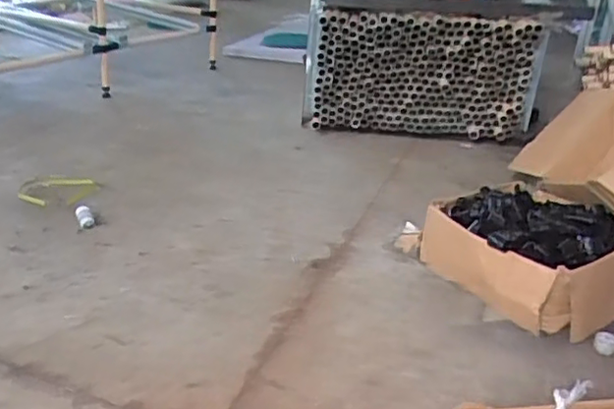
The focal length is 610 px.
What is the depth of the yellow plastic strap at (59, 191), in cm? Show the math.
Opposite edges: (17, 192), (100, 187)
True size ≈ 21.2 cm
Size in the image = √((100 − 17)² + (192 − 187)²) = 83 px
Distance = focal length × true size / size in the image = 610 × 21.2 / 83 = 155.8 cm
